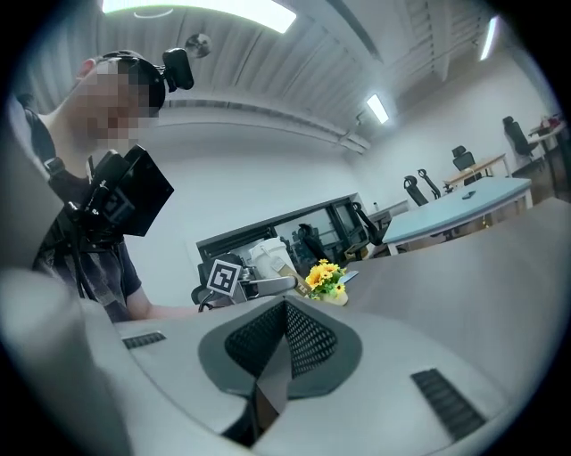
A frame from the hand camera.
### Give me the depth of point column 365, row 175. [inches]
About 130.7 inches.

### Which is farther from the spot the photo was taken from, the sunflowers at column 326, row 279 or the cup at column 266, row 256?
The sunflowers.

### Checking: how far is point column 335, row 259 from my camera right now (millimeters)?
About 1743 millimeters.

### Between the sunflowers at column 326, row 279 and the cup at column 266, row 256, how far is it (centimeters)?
About 27.7 centimeters.

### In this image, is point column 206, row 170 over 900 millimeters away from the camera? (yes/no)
Yes.

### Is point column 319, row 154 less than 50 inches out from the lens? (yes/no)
No.

